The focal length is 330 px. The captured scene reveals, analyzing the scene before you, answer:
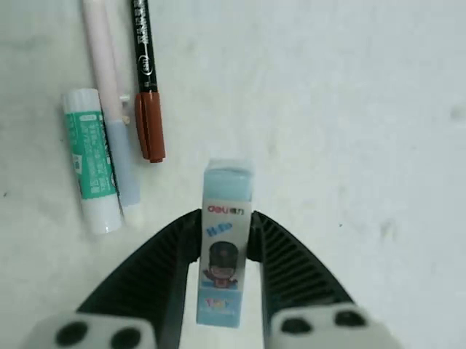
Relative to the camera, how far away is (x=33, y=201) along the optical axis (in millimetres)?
219

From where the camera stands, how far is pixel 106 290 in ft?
0.293

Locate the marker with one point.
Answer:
(146, 80)

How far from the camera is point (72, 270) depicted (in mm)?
231

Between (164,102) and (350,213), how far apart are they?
0.166 m

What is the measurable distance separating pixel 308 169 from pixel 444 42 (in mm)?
148

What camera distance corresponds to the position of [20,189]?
21.6 centimetres

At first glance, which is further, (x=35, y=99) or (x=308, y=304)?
(x=35, y=99)

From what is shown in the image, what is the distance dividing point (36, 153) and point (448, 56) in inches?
12.32

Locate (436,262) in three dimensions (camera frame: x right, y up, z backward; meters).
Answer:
(0.168, -0.075, -0.281)

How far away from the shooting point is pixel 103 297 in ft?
0.285

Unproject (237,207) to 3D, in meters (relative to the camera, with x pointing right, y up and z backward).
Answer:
(-0.001, -0.012, -0.124)

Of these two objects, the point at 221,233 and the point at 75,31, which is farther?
the point at 75,31

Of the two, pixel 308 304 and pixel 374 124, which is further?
pixel 374 124

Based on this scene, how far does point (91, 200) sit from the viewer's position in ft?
0.668

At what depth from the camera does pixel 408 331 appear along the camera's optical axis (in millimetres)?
284

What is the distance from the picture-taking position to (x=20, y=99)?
0.679 feet
